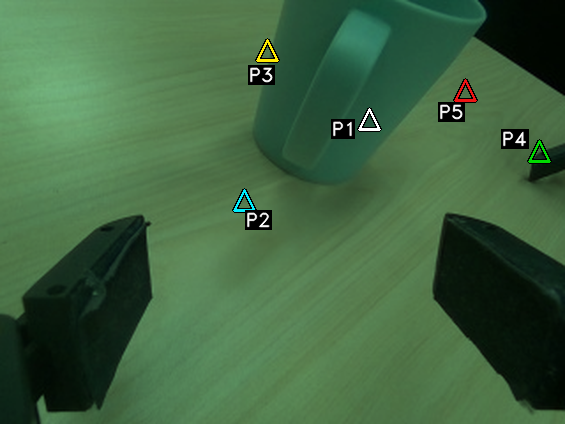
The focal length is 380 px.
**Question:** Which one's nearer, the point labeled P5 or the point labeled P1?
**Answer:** The point labeled P1

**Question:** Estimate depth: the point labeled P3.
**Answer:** 0.303 meters

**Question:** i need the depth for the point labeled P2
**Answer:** 0.189 meters

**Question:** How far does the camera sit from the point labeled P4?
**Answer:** 0.365 meters

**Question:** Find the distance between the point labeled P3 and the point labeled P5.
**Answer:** 0.216 meters

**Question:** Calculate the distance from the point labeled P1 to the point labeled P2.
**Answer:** 0.071 meters

